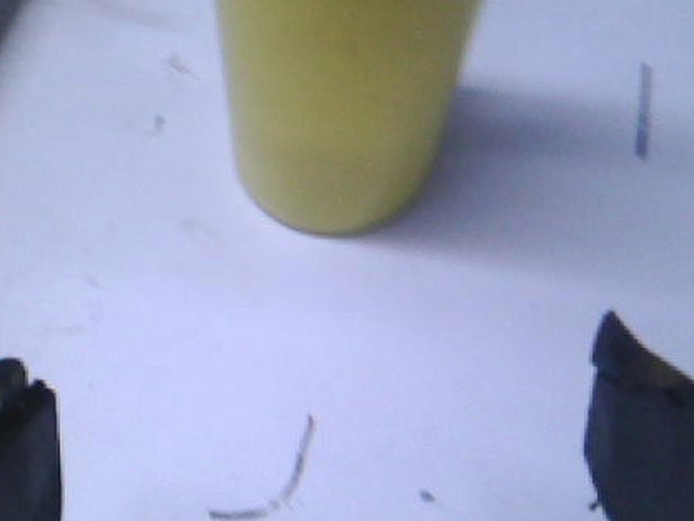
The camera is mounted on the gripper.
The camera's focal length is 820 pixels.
Query: Need to know if the spot at pixel (14, 60) is further from the camera than the spot at pixel (253, 353).
Result: yes
Query: How far off is the spot at pixel (185, 270) from whoever took this picture in mm?
Result: 242 mm.
Query: Find the real distance, not the image one, between the spot at pixel (185, 270) and the spot at pixel (533, 358). Use mm.
Result: roughly 103 mm
Query: In this picture, how far from the camera is the spot at pixel (328, 446) in mm?
Result: It's roughly 225 mm from the lens.
Query: What depth does the camera see the spot at pixel (67, 218) at in mm?
Result: 247 mm.
Query: the camera and the spot at pixel (533, 358) more than 500 mm apart?
Result: no
Query: How far would I have to move to get from the spot at pixel (14, 60) to the spot at pixel (328, 446) in a straight line in mm?
Result: Roughly 165 mm.
